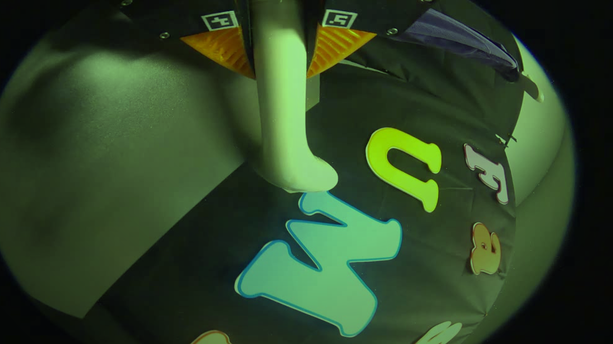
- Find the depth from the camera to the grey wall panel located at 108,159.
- 83 millimetres
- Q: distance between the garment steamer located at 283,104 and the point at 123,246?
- 190 millimetres
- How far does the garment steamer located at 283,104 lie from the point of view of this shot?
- 116 millimetres
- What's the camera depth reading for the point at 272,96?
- 112 millimetres
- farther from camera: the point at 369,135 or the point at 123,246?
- The point at 369,135
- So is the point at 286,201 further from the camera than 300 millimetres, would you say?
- Yes
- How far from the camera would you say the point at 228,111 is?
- 166 millimetres
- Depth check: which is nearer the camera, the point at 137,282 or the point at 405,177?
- The point at 137,282
